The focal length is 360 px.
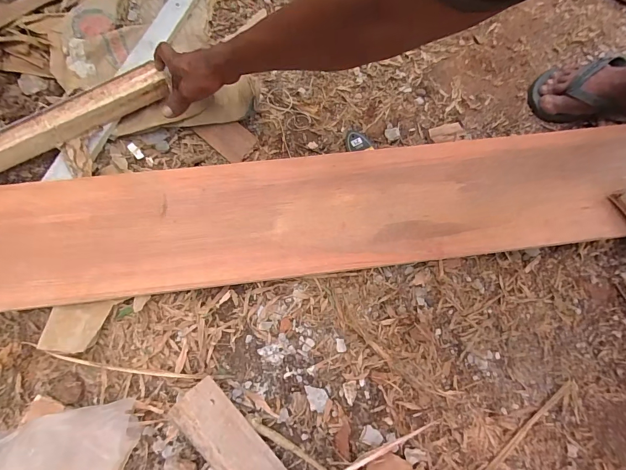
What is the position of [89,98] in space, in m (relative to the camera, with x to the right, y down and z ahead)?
(-0.347, -0.212, 0.554)

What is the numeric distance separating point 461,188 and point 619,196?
231 millimetres

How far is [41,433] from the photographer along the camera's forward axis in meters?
0.400

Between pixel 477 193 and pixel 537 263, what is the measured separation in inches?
5.28

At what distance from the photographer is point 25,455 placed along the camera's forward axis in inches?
15.54

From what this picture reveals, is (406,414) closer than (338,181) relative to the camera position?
Yes

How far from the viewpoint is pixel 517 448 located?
44.7 centimetres

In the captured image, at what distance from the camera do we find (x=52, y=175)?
549 millimetres

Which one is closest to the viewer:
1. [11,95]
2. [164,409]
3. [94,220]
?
[164,409]

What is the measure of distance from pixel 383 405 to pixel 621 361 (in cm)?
33.9

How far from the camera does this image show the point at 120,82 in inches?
22.14

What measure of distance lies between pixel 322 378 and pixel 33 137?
1.749ft

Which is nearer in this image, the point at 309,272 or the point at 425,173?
the point at 309,272

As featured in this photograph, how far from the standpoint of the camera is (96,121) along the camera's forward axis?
22.23 inches

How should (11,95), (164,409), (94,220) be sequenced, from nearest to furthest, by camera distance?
(164,409)
(94,220)
(11,95)

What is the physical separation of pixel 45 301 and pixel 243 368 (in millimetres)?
274

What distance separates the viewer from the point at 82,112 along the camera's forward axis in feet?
1.773

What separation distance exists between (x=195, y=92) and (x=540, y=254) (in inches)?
22.01

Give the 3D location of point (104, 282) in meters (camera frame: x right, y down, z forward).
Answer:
(-0.278, 0.064, 0.476)

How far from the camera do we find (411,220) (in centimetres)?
52.0

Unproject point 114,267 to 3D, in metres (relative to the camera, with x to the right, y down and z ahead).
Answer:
(-0.269, 0.044, 0.483)

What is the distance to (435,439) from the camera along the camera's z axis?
44.1cm

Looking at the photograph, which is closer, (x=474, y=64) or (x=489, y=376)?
(x=489, y=376)
